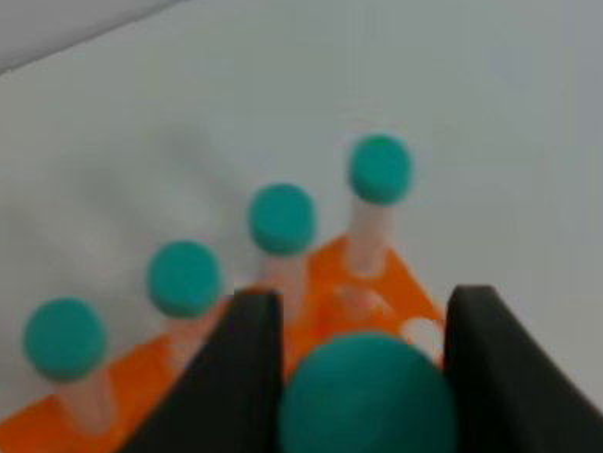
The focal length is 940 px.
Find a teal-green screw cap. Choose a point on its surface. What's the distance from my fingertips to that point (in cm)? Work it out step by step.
Where the fingertips would meet: pixel (368, 356), depth: about 12.4 cm
Teal-green screw cap: pixel (62, 334), depth: about 27.5 cm
Forward = object depth - fingertip depth = 27.5 - 12.4 = 15.1 cm
Right of the fingertips: about -8.4 cm
Down from the fingertips: about 3.0 cm
Total distance = sqrt(forward^2 + right^2 + down^2) = sqrt(15.1^2 + (-8.4)^2 + 3.0^2) = 17.5 cm
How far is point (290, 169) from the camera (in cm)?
41.4
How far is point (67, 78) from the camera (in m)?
0.48
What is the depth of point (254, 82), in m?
0.49
